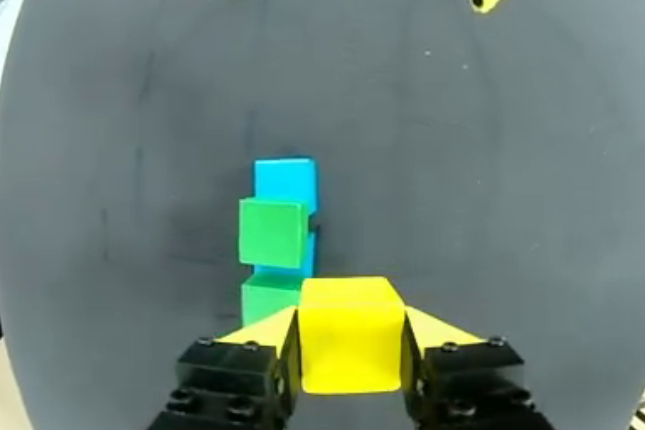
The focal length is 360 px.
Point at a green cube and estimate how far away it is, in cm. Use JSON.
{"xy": [271, 225], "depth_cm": 16.1}
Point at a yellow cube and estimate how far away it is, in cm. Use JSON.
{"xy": [351, 314], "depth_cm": 10.0}
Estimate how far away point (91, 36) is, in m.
0.22
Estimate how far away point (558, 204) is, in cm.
21.7
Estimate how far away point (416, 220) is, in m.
0.22
